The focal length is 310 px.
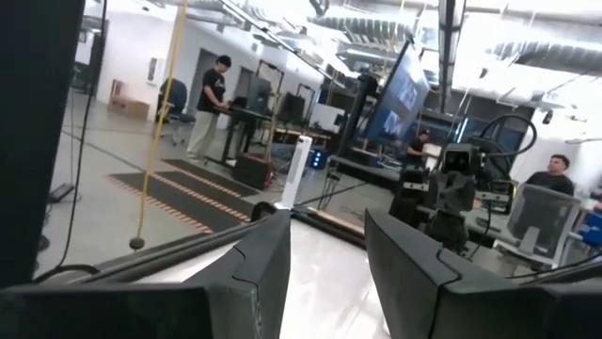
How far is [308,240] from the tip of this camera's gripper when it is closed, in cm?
62.6

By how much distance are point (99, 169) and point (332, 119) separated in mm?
3413

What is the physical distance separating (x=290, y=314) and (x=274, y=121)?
4486 mm

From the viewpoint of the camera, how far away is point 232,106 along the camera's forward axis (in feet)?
14.506

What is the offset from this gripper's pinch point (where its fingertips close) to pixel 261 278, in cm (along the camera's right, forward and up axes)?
(-1.8, -4.8, -0.2)

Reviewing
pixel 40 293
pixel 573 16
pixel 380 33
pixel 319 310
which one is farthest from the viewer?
pixel 380 33

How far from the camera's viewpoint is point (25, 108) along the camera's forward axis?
1129 mm

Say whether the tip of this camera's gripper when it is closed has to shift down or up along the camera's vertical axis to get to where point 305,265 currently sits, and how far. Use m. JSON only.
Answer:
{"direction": "down", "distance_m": 0.160}

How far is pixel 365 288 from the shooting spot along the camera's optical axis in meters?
0.566

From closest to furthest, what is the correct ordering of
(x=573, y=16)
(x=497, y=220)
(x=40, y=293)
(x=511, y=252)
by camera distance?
(x=40, y=293), (x=497, y=220), (x=511, y=252), (x=573, y=16)

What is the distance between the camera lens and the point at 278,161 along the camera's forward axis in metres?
4.911

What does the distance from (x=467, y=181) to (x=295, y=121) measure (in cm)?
474.4

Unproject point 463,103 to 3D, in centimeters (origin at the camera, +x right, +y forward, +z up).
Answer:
(254.5, 482.8, 110.6)

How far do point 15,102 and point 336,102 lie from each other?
462.7cm

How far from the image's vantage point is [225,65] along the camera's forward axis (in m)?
4.555

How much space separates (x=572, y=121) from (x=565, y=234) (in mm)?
2488

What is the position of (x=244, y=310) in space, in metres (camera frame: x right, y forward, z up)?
(-0.010, 0.049, -0.022)

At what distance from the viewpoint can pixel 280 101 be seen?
16.268 ft

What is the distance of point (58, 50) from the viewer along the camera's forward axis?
45.99 inches

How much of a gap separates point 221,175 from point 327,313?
420.0 centimetres

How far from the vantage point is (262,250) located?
0.073 meters

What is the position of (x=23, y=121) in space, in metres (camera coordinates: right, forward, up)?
(-1.053, 1.133, 0.190)

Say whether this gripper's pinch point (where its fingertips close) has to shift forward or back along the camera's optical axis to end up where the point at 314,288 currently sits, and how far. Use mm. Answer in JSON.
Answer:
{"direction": "forward", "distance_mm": 407}

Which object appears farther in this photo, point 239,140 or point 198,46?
point 198,46

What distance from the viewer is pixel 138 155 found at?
4187 millimetres

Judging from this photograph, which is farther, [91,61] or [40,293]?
[91,61]
